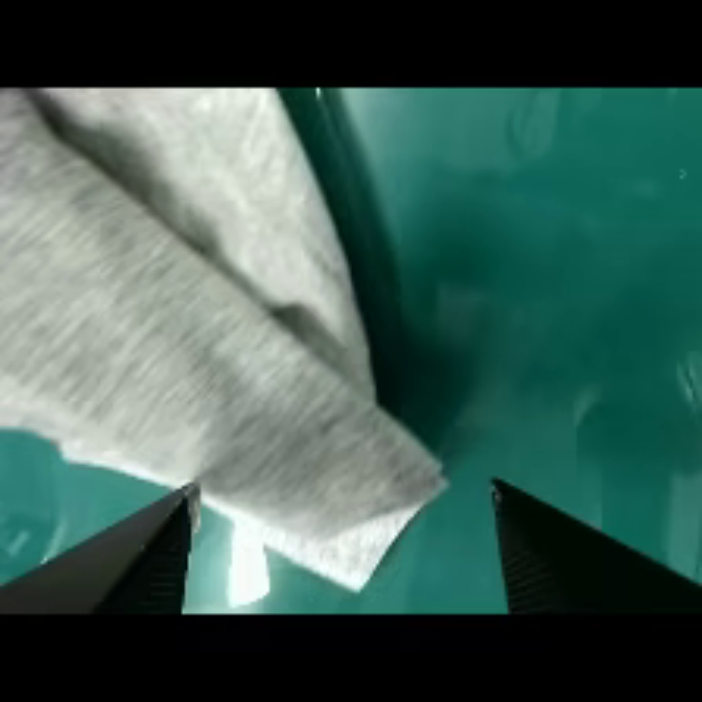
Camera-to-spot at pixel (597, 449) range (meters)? 0.165 m
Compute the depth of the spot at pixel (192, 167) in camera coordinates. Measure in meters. 0.155 m
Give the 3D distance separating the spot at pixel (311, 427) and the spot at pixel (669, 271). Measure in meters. 0.081 m
